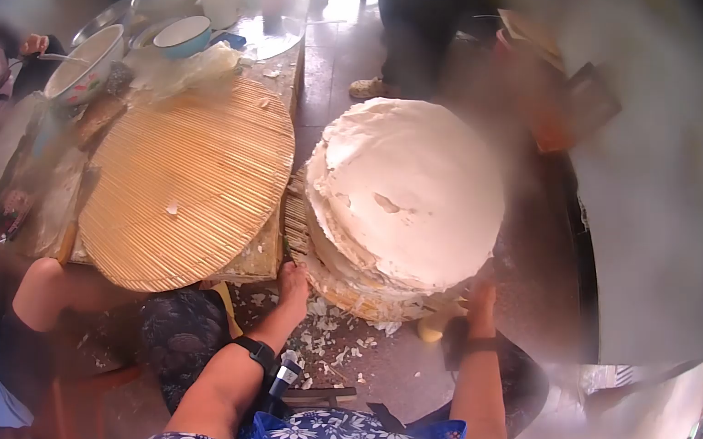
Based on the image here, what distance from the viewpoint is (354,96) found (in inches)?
42.46

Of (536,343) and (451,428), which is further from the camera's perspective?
(536,343)

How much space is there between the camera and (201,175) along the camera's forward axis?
38.3 cm

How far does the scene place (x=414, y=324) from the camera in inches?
32.31

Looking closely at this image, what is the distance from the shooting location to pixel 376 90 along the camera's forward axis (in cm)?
108.7

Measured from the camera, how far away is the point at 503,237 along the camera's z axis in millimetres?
966

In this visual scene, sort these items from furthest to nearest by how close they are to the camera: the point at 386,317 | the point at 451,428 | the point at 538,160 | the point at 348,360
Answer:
the point at 538,160, the point at 348,360, the point at 386,317, the point at 451,428

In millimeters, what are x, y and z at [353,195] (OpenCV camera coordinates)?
(3, -36, 423)

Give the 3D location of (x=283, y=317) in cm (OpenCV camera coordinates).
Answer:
(-10.8, 15.5, 41.7)

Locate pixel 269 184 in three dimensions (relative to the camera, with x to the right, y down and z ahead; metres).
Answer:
(-0.118, -0.051, 0.390)

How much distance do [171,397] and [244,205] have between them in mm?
304

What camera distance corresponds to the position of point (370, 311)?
0.54 metres

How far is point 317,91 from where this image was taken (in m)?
1.09

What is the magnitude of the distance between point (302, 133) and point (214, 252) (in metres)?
0.74

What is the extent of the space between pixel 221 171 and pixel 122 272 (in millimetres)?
221

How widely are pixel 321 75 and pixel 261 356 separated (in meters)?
1.13

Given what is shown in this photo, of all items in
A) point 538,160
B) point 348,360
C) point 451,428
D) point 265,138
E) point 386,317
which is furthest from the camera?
point 538,160

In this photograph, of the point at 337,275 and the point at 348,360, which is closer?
the point at 337,275

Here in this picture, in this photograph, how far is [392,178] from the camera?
0.45 metres

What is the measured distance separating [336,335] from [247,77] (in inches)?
27.88

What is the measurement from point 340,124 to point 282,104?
10.9 cm

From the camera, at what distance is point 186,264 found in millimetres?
334
